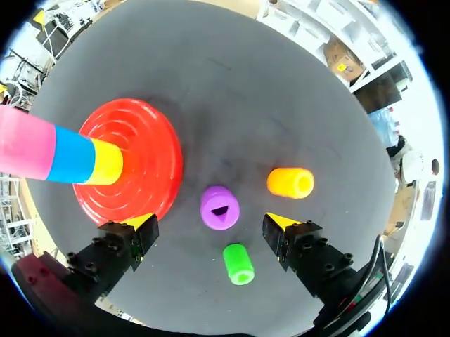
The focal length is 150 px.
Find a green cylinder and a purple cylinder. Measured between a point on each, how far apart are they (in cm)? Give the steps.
Green cylinder: at (238, 262), depth ≈ 12.5 cm
Purple cylinder: at (219, 206), depth ≈ 11.5 cm
Offset in the image plane ≈ 6.9 cm
Depth offset = 12.5 - 11.5 = 1.0 cm
Total distance = √(offset in the image plane² + depth offset²) = √(6.9² + 1.0²) = 7.0 cm
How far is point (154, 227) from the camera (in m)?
0.099
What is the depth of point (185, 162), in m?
0.168
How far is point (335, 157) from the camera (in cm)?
17.8
